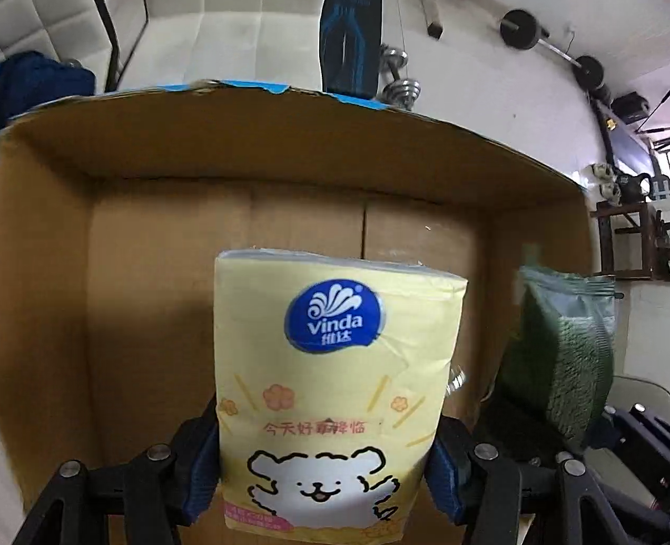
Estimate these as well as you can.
(1) point (x=402, y=289) further than 13 cm from cam
True or false?
Solution: False
(2) what is distance of point (x=268, y=336) to the camera
Use cm.
Solution: 7.3
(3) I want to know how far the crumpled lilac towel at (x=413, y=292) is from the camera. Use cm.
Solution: Not visible
(4) Give a pixel on the yellow Vinda tissue pack, and its distance along the optical axis in cm.
Solution: (x=333, y=387), 7.4 cm
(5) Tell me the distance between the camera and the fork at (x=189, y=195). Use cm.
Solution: No fork in this image
